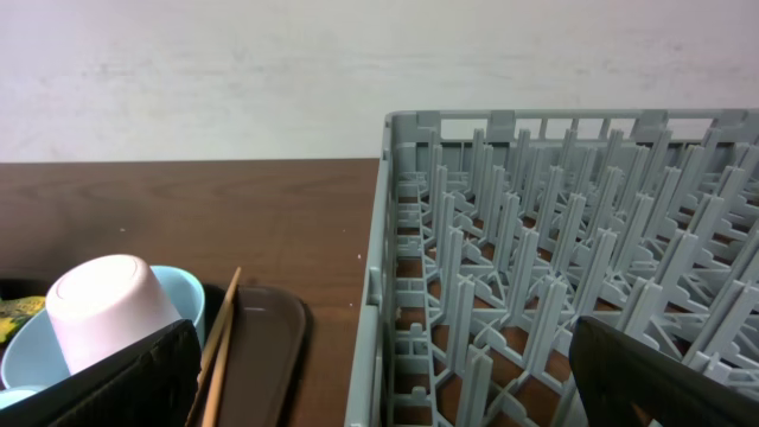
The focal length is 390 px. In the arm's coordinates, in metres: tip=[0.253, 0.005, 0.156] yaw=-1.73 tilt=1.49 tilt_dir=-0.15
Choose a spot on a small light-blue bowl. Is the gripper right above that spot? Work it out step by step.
Small light-blue bowl: at (32, 367)
Going straight down, the gripper lands: below the image
Offset right in the image ≈ -0.234 m
Offset up in the image ≈ 0.102 m
Image right, in the arm's axes = (cos(yaw), sin(yaw)) = (cos(-1.73), sin(-1.73)) = (-0.159, -0.987)
Image up, in the arm's axes = (-sin(yaw), cos(yaw)) = (0.987, -0.159)
Move = offset right × image right + offset up × image up = -0.234 × (-0.159, -0.987) + 0.102 × (0.987, -0.159) = (0.138, 0.215) m
New position = tip + move = (0.253, 0.005) + (0.138, 0.215) = (0.391, 0.220) m
Distance to move = √(0.138² + 0.215²) = 0.255 m
Lined up (within 0.02 m)? 0.255 ≥ 0.02, so no
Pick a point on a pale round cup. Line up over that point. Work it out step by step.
Pale round cup: at (109, 306)
Going straight down, the gripper lands: below the image
Offset right in the image ≈ -0.162 m
Offset up in the image ≈ 0.103 m
Image right, in the arm's axes = (cos(yaw), sin(yaw)) = (cos(-1.73), sin(-1.73)) = (-0.159, -0.987)
Image up, in the arm's axes = (-sin(yaw), cos(yaw)) = (0.987, -0.159)
Move = offset right × image right + offset up × image up = -0.162 × (-0.159, -0.987) + 0.103 × (0.987, -0.159) = (0.127, 0.144) m
New position = tip + move = (0.253, 0.005) + (0.127, 0.144) = (0.380, 0.149) m
Distance to move = √(0.127² + 0.144²) = 0.192 m
Lined up to begin with (within 0.02 m)? 0.192 ≥ 0.02, so no
